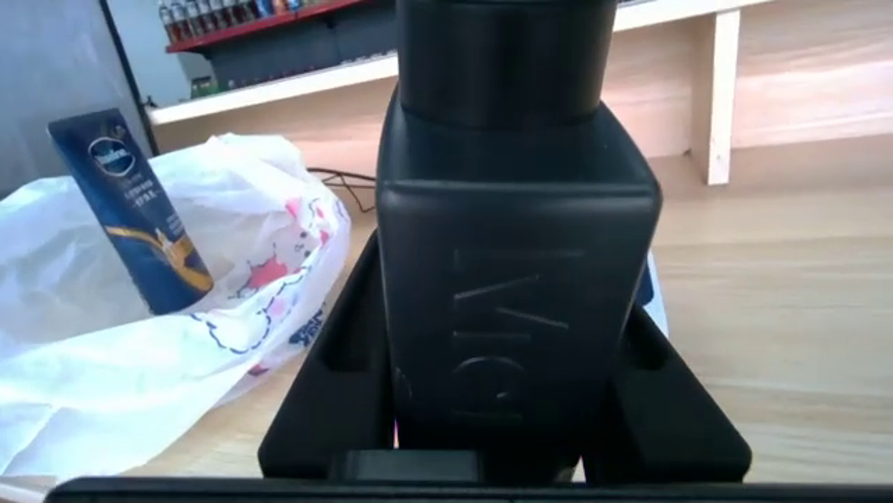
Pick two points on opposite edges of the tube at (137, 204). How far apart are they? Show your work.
True size ~ 5.9 cm
Endpoints: (101, 225), (163, 190)
Size in the image = sqrt((163 - 101)**2 + (225 - 190)**2) = 71 px
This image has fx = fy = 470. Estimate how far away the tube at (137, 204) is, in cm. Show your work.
Depth = focal length * true size / size in the image = 470 * 5.9 / 71 = 39.1 cm
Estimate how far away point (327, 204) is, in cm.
40.2
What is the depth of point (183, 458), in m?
0.281
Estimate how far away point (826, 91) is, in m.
0.450
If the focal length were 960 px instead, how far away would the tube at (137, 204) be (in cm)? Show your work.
Depth = focal length * true size / size in the image = 960 * 5.9 / 71 = 79.8 cm
